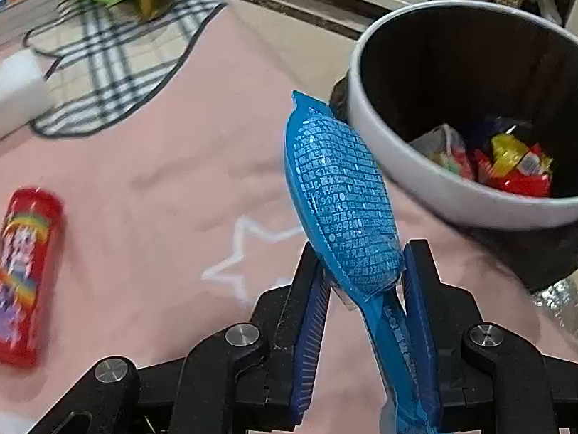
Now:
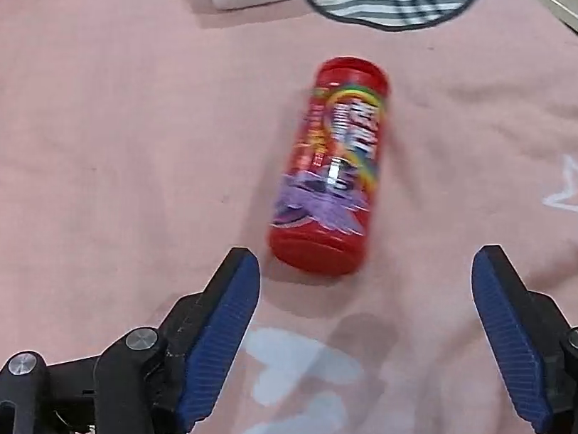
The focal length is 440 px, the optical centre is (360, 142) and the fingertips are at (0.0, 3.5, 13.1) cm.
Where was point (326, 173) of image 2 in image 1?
out of view
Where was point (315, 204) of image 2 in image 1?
out of view
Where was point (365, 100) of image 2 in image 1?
[26, 226]
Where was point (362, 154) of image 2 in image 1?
[19, 274]
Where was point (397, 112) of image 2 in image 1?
[79, 219]
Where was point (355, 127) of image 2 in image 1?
[15, 253]
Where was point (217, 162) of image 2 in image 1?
out of view
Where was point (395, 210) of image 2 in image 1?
[68, 309]
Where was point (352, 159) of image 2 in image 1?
[12, 280]
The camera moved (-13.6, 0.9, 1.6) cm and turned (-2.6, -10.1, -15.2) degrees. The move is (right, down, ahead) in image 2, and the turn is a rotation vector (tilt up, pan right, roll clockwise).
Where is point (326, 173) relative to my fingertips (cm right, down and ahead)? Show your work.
Same point in image 1: out of view, so can't triangulate
Estimated depth: about 14.9 cm
Right of the camera = (x - centre x) * depth / focal length = (326 - 360) * 14.9 / 440 = -1.2 cm
Down from the camera = (y - centre y) * depth / focal length = (173 - 142) * 14.9 / 440 = 1.0 cm
From the fingertips = (right, down, depth) - fingertips = (-1.2, 1.0, 14.9) - (0.0, 3.5, 13.1) = (-1.2, -2.5, 1.8) cm
Between the fingers? no
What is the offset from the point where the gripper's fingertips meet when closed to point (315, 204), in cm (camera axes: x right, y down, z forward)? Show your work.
Same point in image 1: out of view, so can't triangulate
Estimated depth: about 14.0 cm
Right of the camera = (x - centre x) * depth / focal length = (315 - 360) * 14.0 / 440 = -1.4 cm
Down from the camera = (y - centre y) * depth / focal length = (204 - 142) * 14.0 / 440 = 2.0 cm
From the fingertips = (right, down, depth) - fingertips = (-1.4, 2.0, 14.0) - (0.0, 3.5, 13.1) = (-1.4, -1.5, 0.9) cm
Between the fingers? maybe
